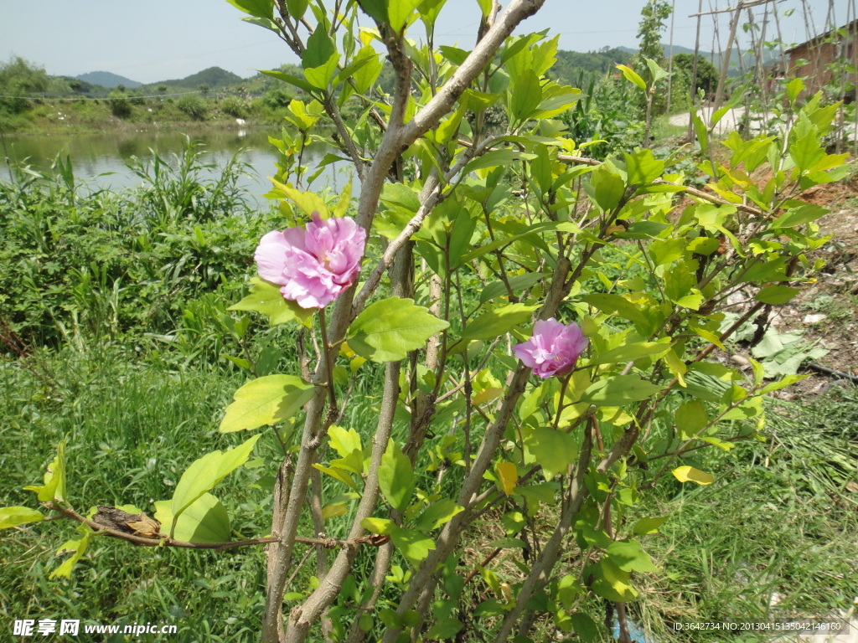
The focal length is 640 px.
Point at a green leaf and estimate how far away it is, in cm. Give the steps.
Position in the image: (392, 329)
Edges: (348, 340), (446, 321)
Apparent span = √((446 − 348)² + (340 − 321)²) = 100 px
Real span ≈ 6.3 cm
Distance from the camera = focal length × real span / apparent span = 640 × 6.3 / 100 = 40.3 cm
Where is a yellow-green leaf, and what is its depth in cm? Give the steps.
Position in the image: (266, 402)
Edges: (220, 422), (311, 384)
Apparent span = √((311 − 220)² + (422 − 384)²) = 99 px
Real span ≈ 6.6 cm
Distance from the camera = focal length × real span / apparent span = 640 × 6.6 / 99 = 42.7 cm
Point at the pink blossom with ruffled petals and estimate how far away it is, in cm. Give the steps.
Position in the image: (312, 259)
Edges: (259, 275), (365, 244)
Apparent span = √((365 − 259)² + (275 − 244)²) = 110 px
Real span ≈ 6.5 cm
Distance from the camera = focal length × real span / apparent span = 640 × 6.5 / 110 = 37.8 cm
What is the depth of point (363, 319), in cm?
41.7
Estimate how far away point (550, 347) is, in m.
0.512
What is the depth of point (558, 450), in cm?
50.4
